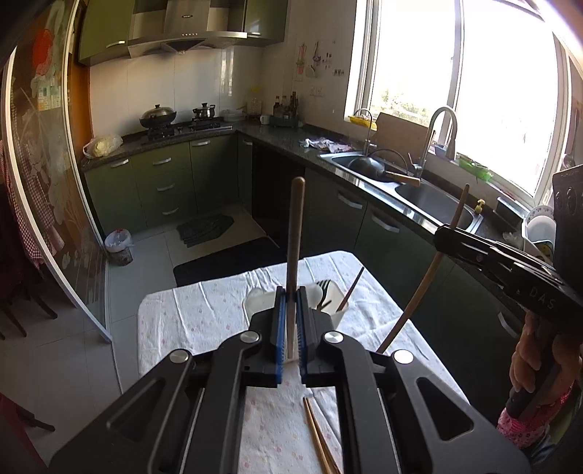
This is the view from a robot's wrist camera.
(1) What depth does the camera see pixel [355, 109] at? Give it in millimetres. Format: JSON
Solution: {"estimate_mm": 1399}
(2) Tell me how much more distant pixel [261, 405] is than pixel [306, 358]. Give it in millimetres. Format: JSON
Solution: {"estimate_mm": 229}
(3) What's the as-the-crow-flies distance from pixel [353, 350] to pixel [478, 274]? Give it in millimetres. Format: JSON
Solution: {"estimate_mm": 699}
